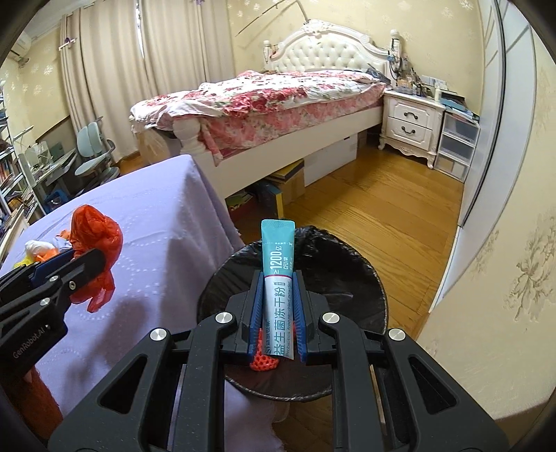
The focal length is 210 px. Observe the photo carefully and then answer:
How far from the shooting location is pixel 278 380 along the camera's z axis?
0.230 m

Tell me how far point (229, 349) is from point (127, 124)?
310.1 centimetres

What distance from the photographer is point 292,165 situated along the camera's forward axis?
3.551ft

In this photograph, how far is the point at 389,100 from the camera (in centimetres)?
136.5

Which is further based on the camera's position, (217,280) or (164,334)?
(217,280)

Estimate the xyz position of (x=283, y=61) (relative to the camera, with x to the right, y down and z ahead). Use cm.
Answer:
(5.9, -213.2, 221.2)

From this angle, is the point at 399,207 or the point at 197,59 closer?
the point at 399,207

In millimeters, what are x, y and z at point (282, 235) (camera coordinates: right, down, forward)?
(2, 7, 140)

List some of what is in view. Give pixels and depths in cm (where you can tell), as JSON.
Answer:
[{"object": "orange mesh scrap", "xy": [264, 363]}, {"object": "black-lined trash bin", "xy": [341, 264], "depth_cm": 34.3}]

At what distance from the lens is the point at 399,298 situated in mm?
713

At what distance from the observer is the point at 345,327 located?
7.2cm

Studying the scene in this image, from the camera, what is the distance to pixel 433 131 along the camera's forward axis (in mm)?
1235

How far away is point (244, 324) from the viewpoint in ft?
0.250

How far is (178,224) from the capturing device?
0.238m

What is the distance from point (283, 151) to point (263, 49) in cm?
264.6

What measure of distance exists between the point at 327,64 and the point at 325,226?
6.442 feet

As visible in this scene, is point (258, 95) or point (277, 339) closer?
point (277, 339)

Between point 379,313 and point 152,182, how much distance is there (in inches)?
16.21
